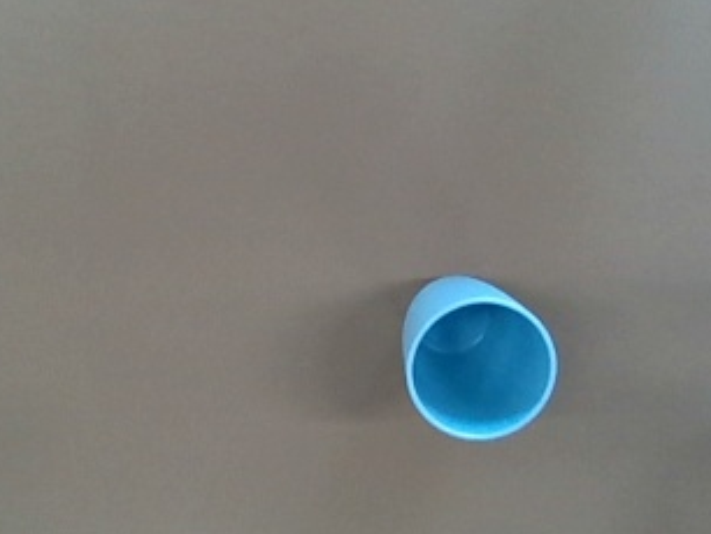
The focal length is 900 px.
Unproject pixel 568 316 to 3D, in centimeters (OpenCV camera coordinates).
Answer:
(13.4, 3.2, 58.3)

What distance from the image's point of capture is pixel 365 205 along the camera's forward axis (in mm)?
561

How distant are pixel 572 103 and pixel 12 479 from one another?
0.436 m

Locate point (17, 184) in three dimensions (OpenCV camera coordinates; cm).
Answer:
(-21.1, -5.1, 54.6)

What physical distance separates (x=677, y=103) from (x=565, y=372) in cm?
18.1

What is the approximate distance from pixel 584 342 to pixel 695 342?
7.1cm

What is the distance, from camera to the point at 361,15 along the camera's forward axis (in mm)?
537

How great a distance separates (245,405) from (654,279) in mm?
272

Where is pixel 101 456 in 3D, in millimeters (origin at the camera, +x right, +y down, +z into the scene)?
(-169, 126, 587)

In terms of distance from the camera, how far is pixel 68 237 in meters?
0.555

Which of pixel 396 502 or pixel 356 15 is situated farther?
pixel 396 502

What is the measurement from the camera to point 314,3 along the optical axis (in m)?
0.534

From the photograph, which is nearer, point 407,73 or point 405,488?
point 407,73

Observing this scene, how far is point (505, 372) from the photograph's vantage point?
1.746ft

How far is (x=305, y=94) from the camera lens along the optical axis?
544 mm

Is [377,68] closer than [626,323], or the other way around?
[377,68]

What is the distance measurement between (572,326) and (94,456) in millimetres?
323

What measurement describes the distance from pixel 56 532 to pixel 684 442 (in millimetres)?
422

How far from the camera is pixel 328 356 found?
58.1cm

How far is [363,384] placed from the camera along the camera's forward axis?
1.923 feet

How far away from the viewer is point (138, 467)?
0.590m
